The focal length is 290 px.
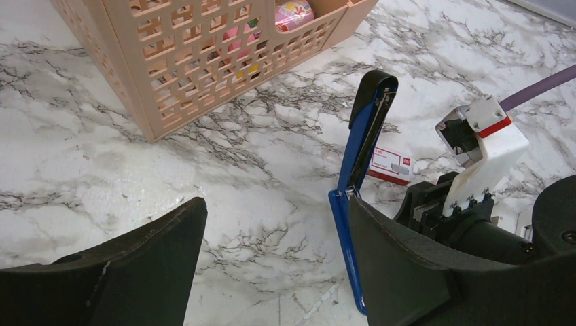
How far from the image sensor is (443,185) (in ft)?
0.744

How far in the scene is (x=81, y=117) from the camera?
29.9cm

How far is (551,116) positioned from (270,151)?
21.39 inches

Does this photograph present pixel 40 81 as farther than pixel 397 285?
Yes

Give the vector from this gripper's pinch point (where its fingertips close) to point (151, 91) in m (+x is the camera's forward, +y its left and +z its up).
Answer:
(0.077, 0.100, 0.077)

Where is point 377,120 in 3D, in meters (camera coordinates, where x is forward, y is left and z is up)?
(0.276, -0.081, 0.043)

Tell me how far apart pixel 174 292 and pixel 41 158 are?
269 millimetres

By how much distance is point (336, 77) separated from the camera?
40.9cm

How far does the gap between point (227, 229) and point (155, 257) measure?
23.2cm

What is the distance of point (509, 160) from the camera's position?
0.662 ft

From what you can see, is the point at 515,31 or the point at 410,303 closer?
the point at 410,303

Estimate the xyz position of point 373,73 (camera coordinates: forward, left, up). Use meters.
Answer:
(0.261, -0.074, 0.083)

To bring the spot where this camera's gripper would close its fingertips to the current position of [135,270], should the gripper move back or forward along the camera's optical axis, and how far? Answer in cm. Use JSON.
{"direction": "back", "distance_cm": 6.9}

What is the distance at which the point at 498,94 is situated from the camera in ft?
1.662

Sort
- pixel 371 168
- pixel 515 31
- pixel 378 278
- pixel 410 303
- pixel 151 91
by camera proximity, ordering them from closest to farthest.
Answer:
pixel 410 303 → pixel 378 278 → pixel 151 91 → pixel 371 168 → pixel 515 31

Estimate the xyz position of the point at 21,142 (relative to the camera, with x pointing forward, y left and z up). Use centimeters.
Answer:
(27.8, 25.8, 2.2)

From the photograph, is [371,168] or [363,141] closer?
[363,141]

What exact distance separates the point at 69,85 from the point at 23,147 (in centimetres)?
7.4

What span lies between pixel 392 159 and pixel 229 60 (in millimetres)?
238

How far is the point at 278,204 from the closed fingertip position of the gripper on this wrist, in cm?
19.5

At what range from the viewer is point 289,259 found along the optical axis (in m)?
0.331

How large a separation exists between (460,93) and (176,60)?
0.447 meters

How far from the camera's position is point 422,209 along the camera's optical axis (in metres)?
0.209

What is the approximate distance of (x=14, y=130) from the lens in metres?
0.279

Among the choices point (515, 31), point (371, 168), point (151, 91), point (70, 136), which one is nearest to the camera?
point (151, 91)

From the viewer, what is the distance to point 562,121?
0.543 m

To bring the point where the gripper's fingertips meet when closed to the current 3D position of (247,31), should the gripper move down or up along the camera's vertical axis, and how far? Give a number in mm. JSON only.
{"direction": "up", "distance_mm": 130}
